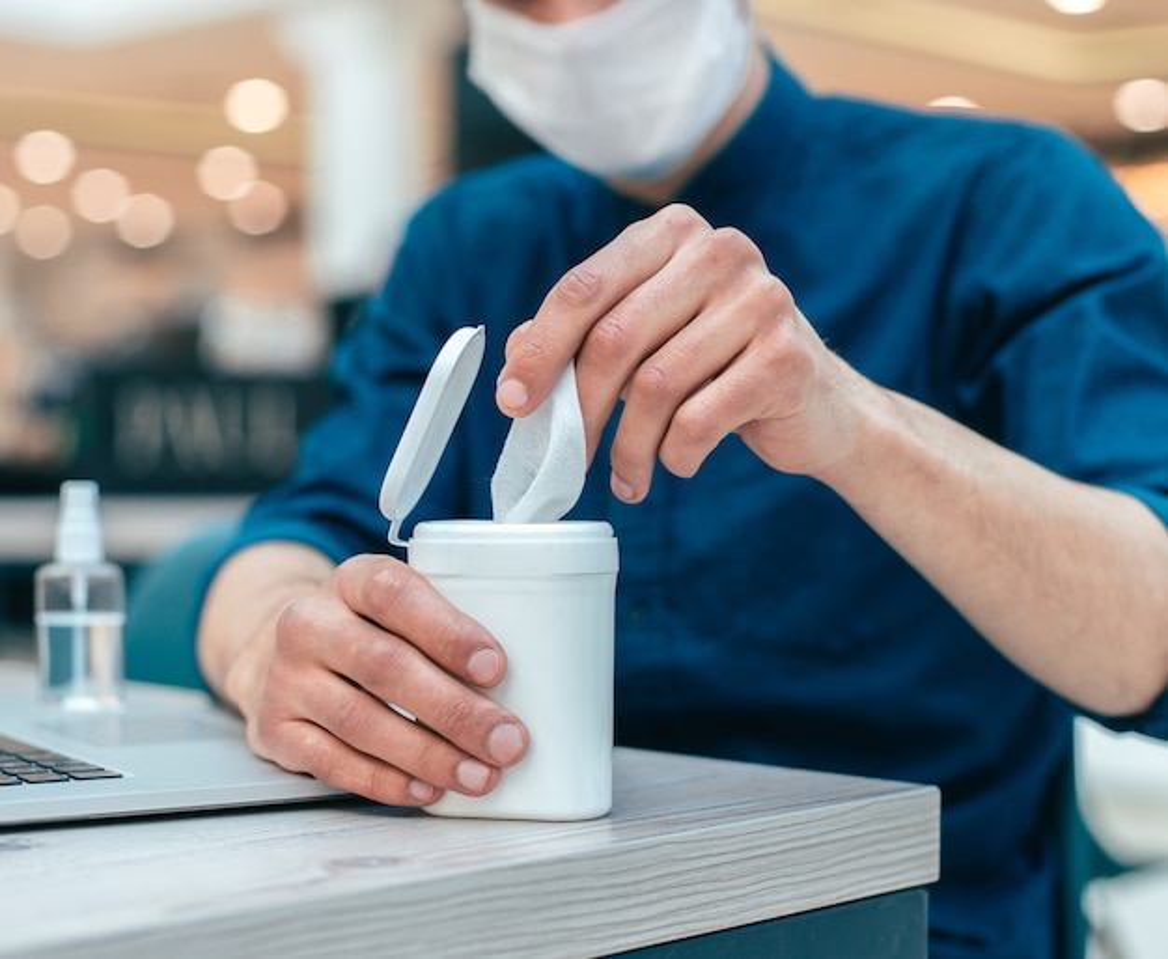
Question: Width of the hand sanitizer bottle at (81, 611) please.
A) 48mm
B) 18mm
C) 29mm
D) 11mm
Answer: A

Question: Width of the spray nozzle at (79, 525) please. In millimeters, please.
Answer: 22mm.

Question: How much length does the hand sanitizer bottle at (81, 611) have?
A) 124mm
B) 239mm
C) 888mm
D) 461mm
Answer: A

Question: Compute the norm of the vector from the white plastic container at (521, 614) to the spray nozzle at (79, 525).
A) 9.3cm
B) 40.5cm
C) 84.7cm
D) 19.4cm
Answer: B

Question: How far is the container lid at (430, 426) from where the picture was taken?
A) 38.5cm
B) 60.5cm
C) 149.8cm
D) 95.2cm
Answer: D

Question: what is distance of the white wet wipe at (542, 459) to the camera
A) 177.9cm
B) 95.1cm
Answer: B

